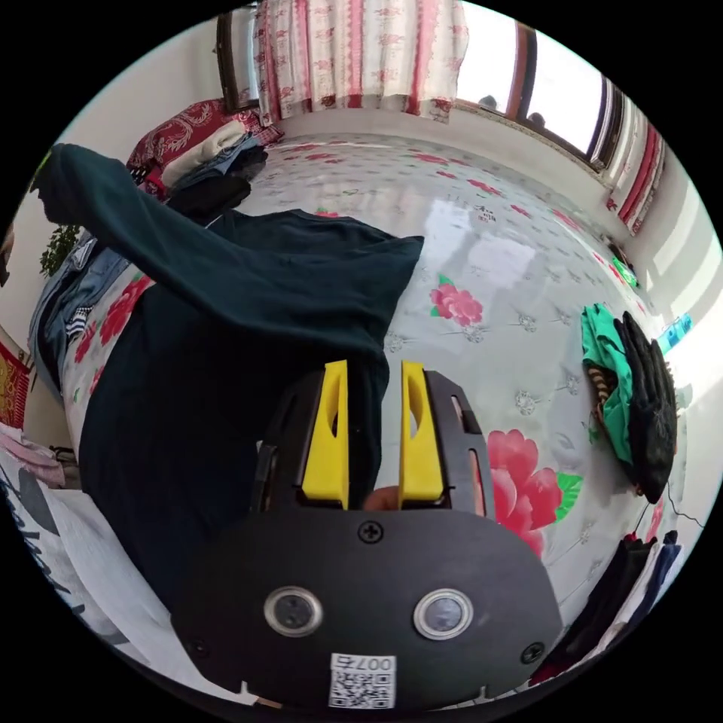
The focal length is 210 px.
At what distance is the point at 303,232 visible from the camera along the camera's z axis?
0.33 metres

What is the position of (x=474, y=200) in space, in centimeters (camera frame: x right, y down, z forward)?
(34.4, -52.0, 47.6)

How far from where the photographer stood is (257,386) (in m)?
0.21

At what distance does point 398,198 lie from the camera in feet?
1.41

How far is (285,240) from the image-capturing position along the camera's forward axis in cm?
32.2

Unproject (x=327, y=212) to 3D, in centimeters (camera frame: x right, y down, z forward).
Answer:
(-7.7, -34.3, 38.6)

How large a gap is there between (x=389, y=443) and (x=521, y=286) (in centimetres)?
36.7

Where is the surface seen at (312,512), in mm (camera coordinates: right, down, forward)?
(-13, 39, 48)

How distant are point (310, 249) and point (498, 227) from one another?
477mm

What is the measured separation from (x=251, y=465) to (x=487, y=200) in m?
0.90

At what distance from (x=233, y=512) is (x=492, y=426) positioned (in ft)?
0.94

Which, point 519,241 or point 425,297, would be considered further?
point 519,241

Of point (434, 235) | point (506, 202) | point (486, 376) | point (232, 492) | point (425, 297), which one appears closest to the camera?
point (232, 492)

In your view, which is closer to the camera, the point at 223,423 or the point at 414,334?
the point at 223,423

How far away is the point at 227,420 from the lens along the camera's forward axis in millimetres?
192

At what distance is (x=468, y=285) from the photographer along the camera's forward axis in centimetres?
29.8

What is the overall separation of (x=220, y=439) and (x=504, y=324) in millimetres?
394

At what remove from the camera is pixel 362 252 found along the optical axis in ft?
0.96

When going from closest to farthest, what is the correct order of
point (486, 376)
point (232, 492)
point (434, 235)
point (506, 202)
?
point (232, 492) < point (486, 376) < point (434, 235) < point (506, 202)

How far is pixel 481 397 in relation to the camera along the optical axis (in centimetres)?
22.0

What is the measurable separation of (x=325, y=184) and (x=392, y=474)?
2.331 ft

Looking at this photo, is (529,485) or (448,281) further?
(448,281)

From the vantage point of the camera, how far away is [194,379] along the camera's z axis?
20.5cm
